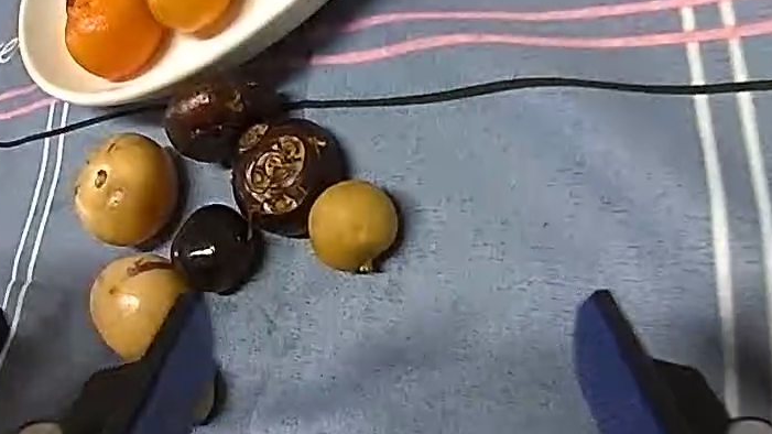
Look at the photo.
**Question:** Report the depth value at the tan round fruit at column 128, row 184. In millimeters, please. Return JSON.
**Answer:** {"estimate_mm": 245}

**Question:** will need to grip the dark purple fruit at column 214, row 255, how wide is it
In millimeters, please. Return JSON.
**Answer:** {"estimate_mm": 30}

**Question:** i need the depth for the dark purple fruit at column 214, row 255
In millimeters, please. Return JSON.
**Answer:** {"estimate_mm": 224}

